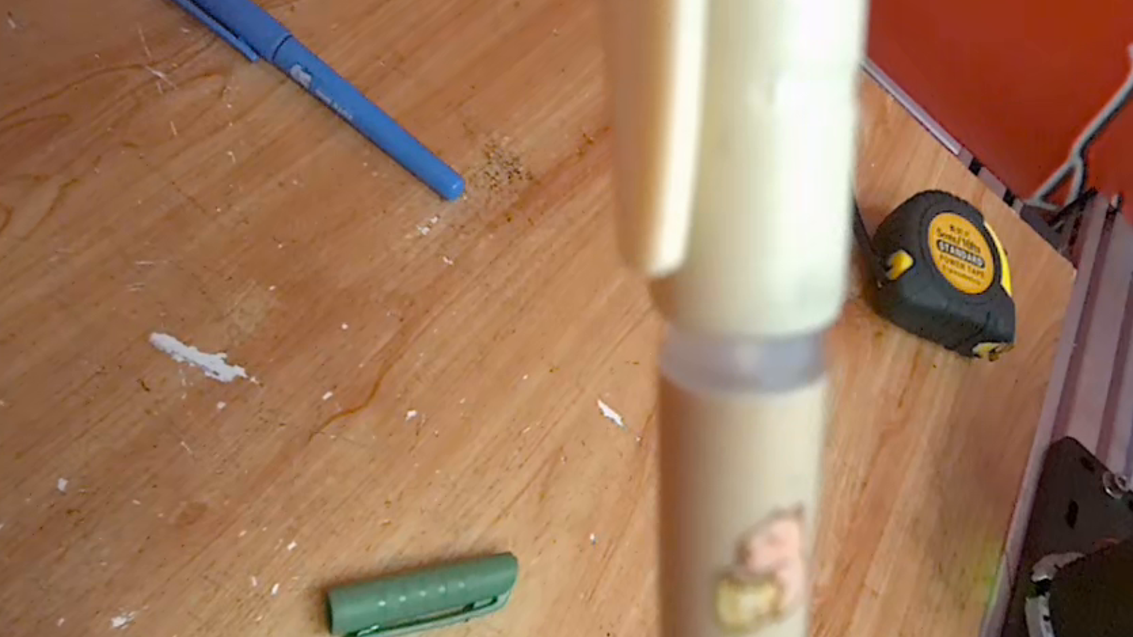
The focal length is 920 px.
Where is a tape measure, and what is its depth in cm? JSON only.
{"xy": [935, 254], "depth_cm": 43.7}
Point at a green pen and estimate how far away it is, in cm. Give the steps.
Location: (419, 599)
Edges: (328, 619), (516, 580)
Span in pixels = √((516 - 328)² + (619 - 580)²) = 192 px
True span ≈ 5.6 cm
Distance = focal length · true span / span in pixels = 920 · 5.6 / 192 = 26.8 cm
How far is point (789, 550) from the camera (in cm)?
6.0
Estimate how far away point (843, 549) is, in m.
0.376
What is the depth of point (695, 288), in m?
0.054
